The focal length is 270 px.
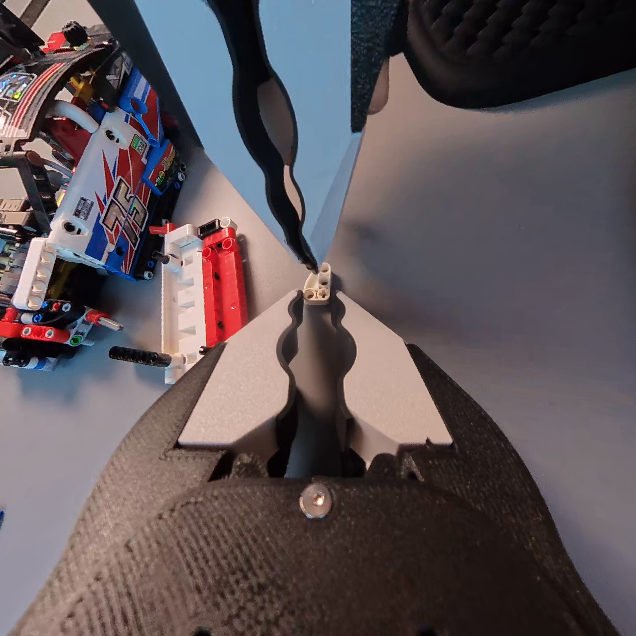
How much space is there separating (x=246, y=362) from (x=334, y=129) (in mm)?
80

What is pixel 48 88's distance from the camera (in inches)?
5.42

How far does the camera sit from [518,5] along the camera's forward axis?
17.1cm

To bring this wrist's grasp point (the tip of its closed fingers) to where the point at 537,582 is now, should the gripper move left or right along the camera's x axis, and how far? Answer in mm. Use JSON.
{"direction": "right", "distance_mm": 34}

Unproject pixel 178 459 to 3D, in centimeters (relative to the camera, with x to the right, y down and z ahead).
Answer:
(-3.2, 3.2, 6.0)

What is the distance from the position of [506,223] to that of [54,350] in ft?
0.910

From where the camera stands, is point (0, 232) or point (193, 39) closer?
point (193, 39)

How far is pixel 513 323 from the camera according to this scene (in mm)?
137

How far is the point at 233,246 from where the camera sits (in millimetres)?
164

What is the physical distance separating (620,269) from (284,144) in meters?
0.180

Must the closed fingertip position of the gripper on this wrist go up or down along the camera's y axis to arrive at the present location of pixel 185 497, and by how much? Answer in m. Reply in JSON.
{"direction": "down", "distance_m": 0.049}

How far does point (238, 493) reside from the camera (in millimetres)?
51

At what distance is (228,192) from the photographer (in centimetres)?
19.2

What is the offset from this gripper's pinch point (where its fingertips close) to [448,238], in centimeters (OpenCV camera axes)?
(7.6, -3.2, 0.3)

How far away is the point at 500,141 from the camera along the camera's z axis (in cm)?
16.9

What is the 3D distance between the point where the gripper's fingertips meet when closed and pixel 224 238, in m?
0.070

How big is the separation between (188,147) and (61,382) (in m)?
0.191

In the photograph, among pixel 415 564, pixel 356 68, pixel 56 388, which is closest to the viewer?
pixel 415 564

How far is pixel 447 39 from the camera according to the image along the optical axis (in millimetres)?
176

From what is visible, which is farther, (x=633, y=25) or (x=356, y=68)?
(x=633, y=25)

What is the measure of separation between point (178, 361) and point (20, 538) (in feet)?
0.407

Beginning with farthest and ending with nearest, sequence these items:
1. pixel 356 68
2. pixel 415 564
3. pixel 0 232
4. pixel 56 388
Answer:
1. pixel 56 388
2. pixel 0 232
3. pixel 356 68
4. pixel 415 564

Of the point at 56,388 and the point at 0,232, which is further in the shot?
the point at 56,388

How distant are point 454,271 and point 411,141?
99 millimetres

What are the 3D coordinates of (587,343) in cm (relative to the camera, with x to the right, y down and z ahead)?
(13.0, 1.2, 12.9)

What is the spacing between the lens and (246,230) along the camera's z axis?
0.592ft

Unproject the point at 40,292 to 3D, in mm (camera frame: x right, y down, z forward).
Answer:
(-147, -13, 142)
